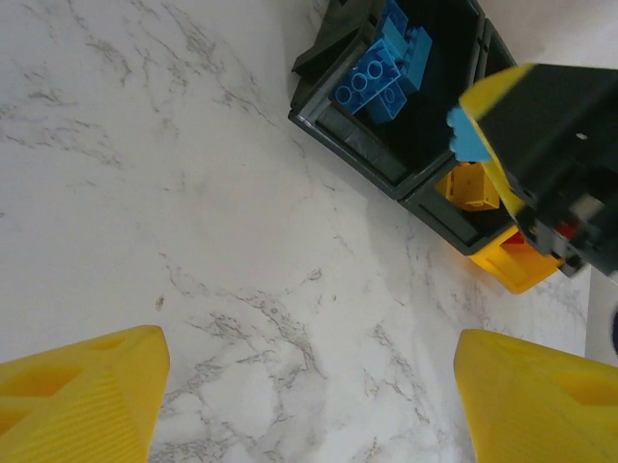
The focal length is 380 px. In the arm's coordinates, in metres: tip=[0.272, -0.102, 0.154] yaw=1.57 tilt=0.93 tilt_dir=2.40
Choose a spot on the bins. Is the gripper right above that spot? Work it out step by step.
Bins: pixel (348, 135)
Spot straight below the gripper: (135, 306)
Offset right in the picture ≈ 0.124 m
Offset up in the picture ≈ 0.116 m
Picture right, in the arm's axes = (cos(yaw), sin(yaw)) = (cos(1.57), sin(1.57)) = (0.001, 1.000)
Picture up, in the arm's axes = (-sin(yaw), cos(yaw)) = (-1.000, 0.001)
Move = offset right · picture right + offset up · picture up = 0.124 · (0.001, 1.000) + 0.116 · (-1.000, 0.001) = (-0.116, 0.124) m
New position = tip + move = (0.272, -0.102) + (-0.116, 0.124) = (0.156, 0.022) m
Distance to move = √((-0.116)² + 0.124²) = 0.170 m
Lined up (within 0.02 m)? 0.170 ≥ 0.02, so no
